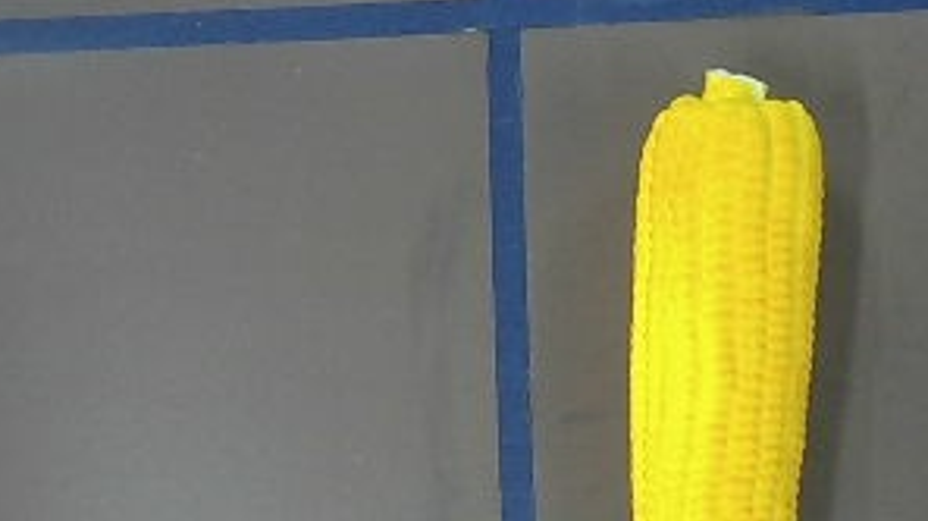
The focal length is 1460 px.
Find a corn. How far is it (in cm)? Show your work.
Position in the image: (728, 202)
Edge pixels: (631, 413), (803, 425)
Span in pixels = √((803 − 631)² + (425 − 413)²) = 172 px
True span ≈ 4.5 cm
Distance from the camera = focal length × true span ÷ span in pixels = 1460 × 4.5 ÷ 172 = 38.2 cm
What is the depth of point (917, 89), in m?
0.416
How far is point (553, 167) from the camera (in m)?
0.420
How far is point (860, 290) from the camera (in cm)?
41.9
